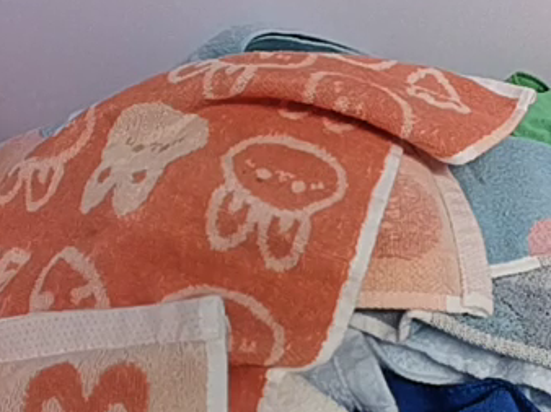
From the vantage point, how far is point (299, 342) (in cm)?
18.1

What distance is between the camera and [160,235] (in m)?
0.20

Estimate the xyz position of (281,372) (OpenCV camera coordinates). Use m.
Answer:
(0.002, 0.056, 0.182)

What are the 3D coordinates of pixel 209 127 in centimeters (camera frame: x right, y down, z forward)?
(-2.7, -3.3, 23.0)

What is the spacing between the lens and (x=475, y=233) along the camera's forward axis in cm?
22.7

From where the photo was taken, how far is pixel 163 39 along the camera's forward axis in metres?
0.43

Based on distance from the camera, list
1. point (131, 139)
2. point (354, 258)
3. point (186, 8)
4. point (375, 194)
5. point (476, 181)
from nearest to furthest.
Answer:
point (354, 258) < point (375, 194) < point (131, 139) < point (476, 181) < point (186, 8)

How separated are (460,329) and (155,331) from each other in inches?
4.53

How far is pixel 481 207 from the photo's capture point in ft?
0.81

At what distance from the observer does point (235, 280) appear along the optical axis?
196 mm

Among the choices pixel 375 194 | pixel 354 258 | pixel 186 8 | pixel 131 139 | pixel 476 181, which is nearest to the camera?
pixel 354 258

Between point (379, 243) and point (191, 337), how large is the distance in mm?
84

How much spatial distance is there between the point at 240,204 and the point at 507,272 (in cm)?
11.6

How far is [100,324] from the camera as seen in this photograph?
0.17 m

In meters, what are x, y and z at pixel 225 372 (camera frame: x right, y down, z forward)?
(-0.015, 0.049, 0.161)

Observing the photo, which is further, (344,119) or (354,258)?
(344,119)

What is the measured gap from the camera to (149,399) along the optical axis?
15.4 cm

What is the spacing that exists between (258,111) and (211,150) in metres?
0.03

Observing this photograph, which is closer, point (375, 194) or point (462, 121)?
point (375, 194)

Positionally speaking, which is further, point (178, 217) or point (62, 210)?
point (62, 210)

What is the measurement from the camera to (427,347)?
214 millimetres

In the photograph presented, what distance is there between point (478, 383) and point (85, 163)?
7.37 inches

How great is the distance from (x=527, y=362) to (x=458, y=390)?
0.102ft
